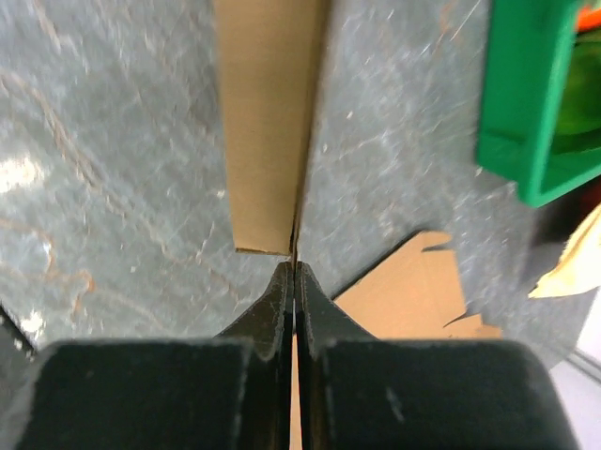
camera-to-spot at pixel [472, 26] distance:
25.3 cm
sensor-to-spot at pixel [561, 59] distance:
21.5 cm
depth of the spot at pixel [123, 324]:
22.3 cm
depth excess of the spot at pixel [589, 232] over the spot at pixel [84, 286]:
15.6 cm
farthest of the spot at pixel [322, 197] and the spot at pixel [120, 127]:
the spot at pixel [322, 197]
